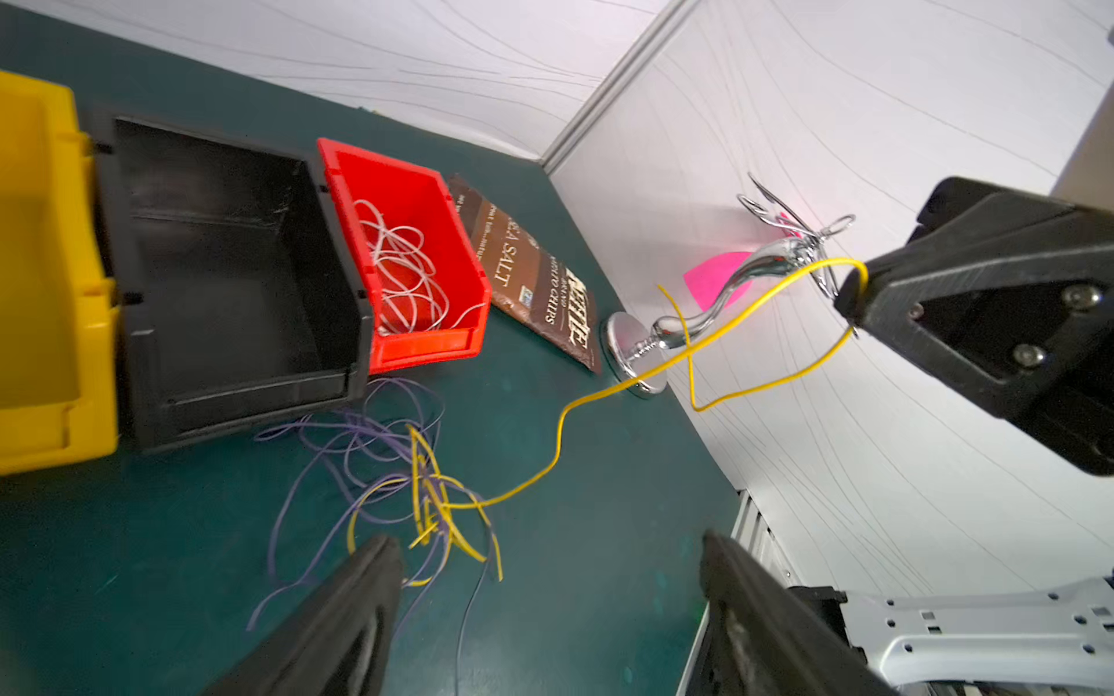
Report the longest visible dimension of the black bin. I need it in inches.
7.0 inches
